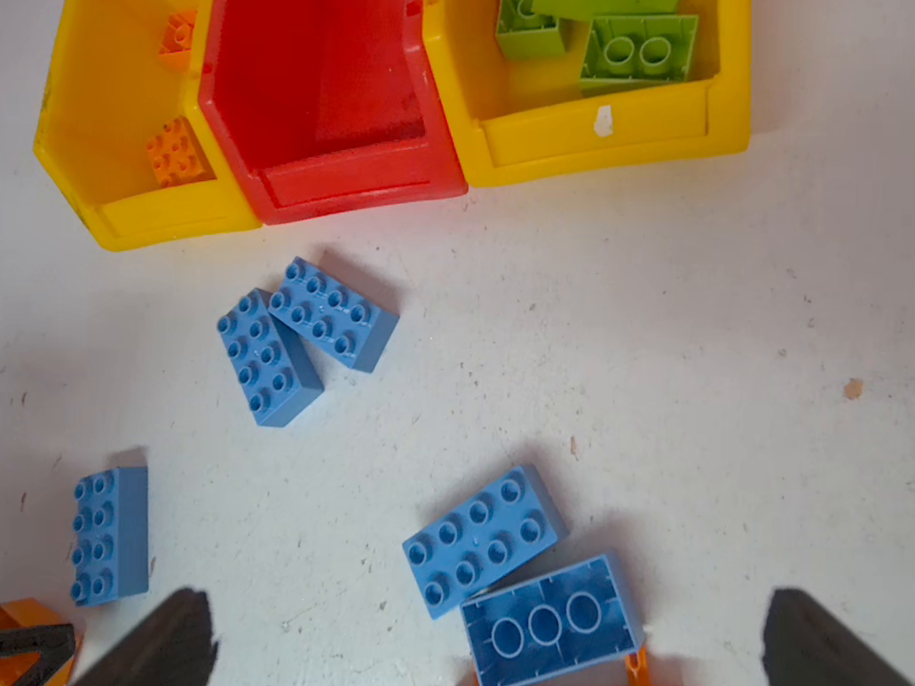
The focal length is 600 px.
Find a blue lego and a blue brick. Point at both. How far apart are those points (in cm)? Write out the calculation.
Blue lego: pixel (505, 526), depth ≈ 24.6 cm
Blue brick: pixel (557, 623), depth ≈ 22.7 cm
Offset across the image ≈ 3.4 cm
Depth offset = 24.6 - 22.7 = 1.9 cm
Total distance = sqrt(offset across the image^2 + depth offset^2) = sqrt(3.4^2 + 1.9^2) = 3.9 cm
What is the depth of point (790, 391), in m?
0.238
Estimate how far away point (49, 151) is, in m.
0.335
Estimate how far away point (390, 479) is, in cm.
28.9
